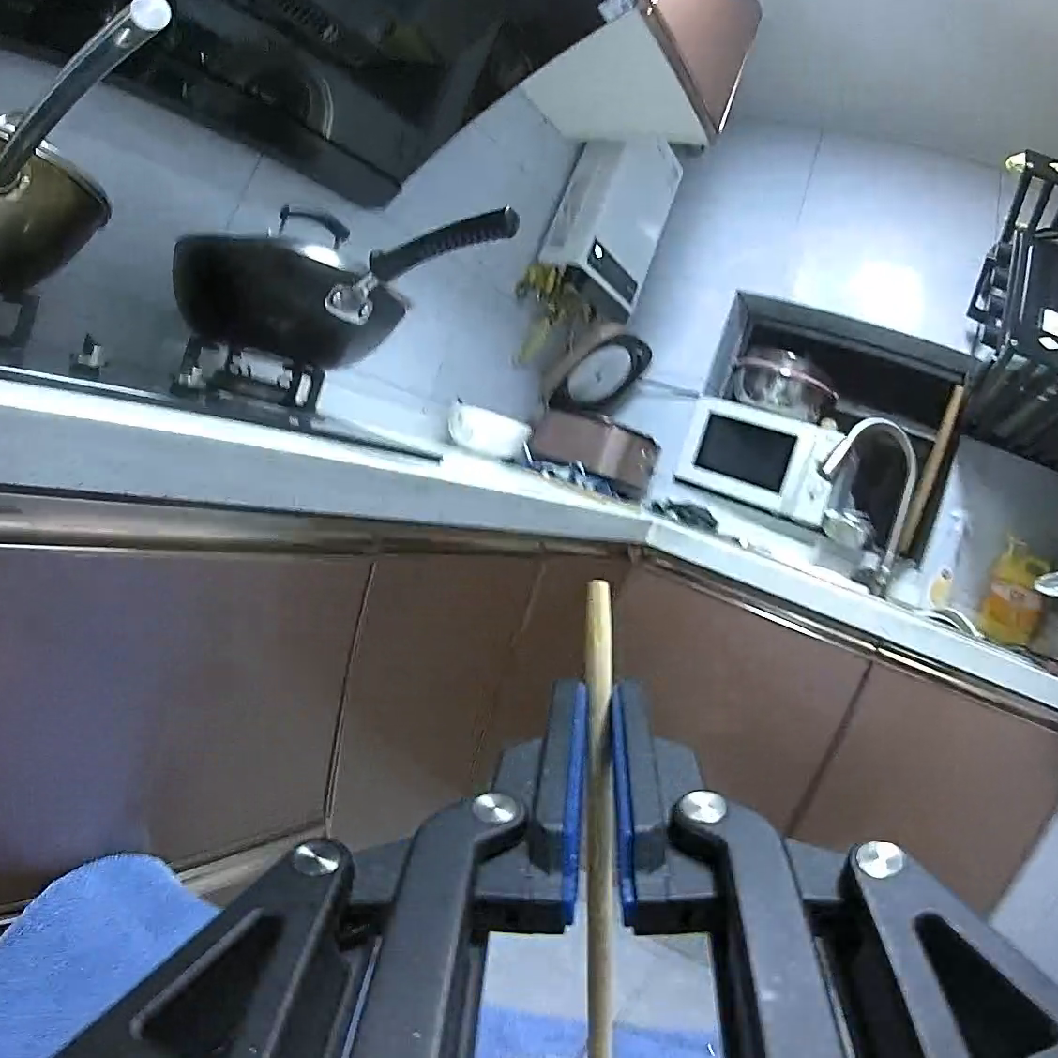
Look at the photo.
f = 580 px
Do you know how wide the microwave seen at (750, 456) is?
25.2cm.
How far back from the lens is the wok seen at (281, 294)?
47.3cm.
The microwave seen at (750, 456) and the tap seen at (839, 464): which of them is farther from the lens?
The microwave.
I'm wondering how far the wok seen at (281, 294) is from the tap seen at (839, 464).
104.9cm.
